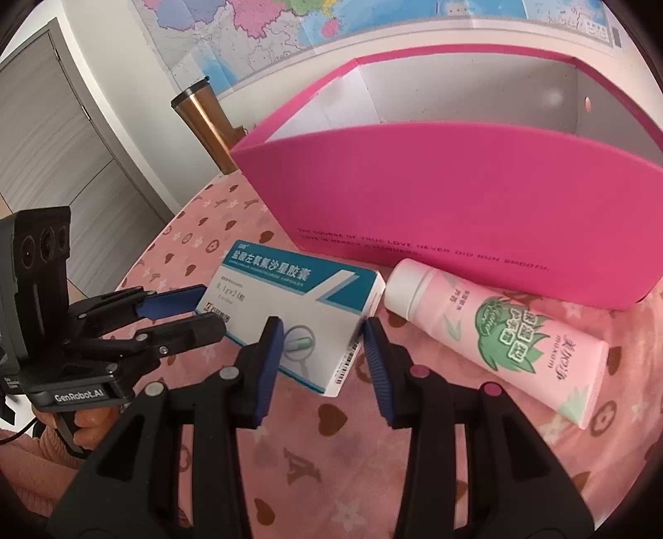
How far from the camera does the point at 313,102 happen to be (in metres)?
0.212

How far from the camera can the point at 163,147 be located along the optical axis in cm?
86.6

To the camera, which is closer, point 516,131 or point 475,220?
point 516,131

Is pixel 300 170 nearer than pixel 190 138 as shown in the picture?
Yes

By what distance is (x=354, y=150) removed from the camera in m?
0.110

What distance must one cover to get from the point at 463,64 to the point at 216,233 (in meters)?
0.374

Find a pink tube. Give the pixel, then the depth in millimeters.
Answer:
(497, 328), 96 millimeters

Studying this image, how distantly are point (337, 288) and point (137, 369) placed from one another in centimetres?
11.1

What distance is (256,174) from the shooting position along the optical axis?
16.2cm

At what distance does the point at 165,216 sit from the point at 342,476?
1.499 metres

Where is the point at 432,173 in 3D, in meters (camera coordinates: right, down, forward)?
(0.048, -0.037, 0.098)

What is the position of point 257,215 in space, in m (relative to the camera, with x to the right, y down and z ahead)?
(-0.077, -0.053, 0.297)

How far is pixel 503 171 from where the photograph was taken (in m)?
0.076

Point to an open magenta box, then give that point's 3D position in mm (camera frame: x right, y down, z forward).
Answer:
(456, 199), at (61, -27, 102)

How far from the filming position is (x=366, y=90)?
0.283 meters

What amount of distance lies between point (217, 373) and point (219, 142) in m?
0.455

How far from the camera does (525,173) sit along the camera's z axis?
7.0 cm

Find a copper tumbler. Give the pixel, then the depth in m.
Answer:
[207,120], 0.379 m

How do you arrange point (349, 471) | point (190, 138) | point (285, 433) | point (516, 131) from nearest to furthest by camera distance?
1. point (516, 131)
2. point (349, 471)
3. point (285, 433)
4. point (190, 138)

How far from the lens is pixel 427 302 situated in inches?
4.63
